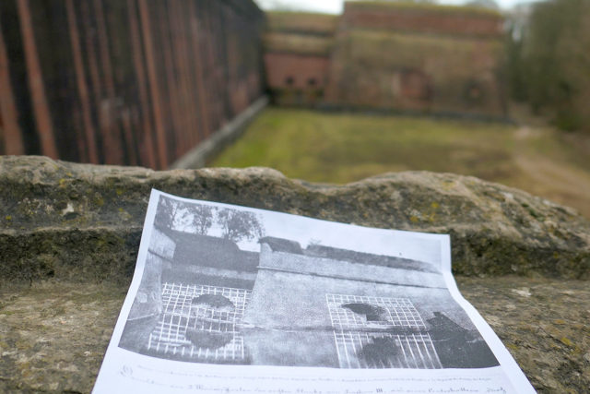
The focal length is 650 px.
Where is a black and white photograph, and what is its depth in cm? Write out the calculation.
Location: (292, 296)
Opposite edges: (143, 274), (475, 327)
Size in the image = sqrt((475 - 143)^2 + (327 - 274)^2) = 336 px
True size: about 19.0 cm
Depth = focal length * true size / size in the image = 650 * 19.0 / 336 = 36.8 cm
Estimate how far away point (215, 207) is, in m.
0.405
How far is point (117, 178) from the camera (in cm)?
40.4
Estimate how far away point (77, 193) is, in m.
0.394
